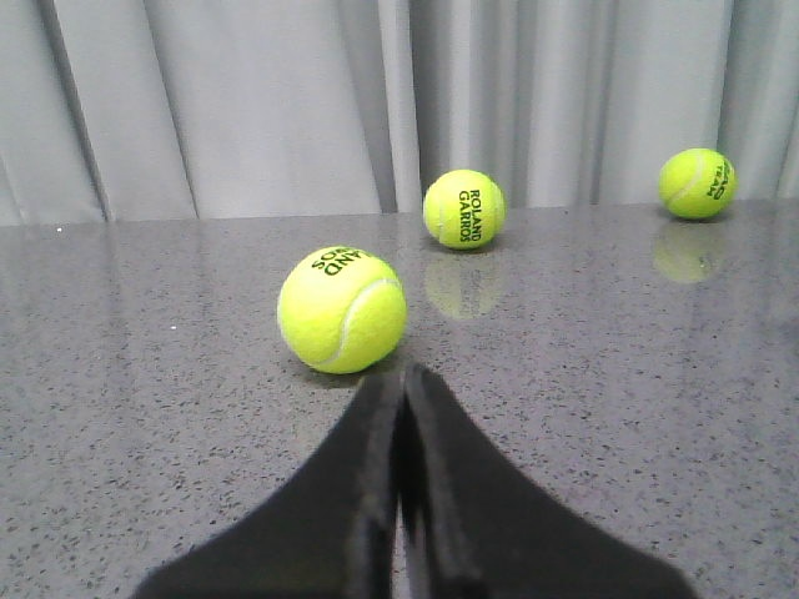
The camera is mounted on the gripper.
**Question:** gripper aperture needed for the yellow tennis ball @ column 342, row 311? Round it.
**Answer:** Approximately 7 cm

**Question:** Can you tell how far the yellow tennis ball @ column 342, row 311 is from the camera? Round it.
**Answer:** Approximately 30 cm

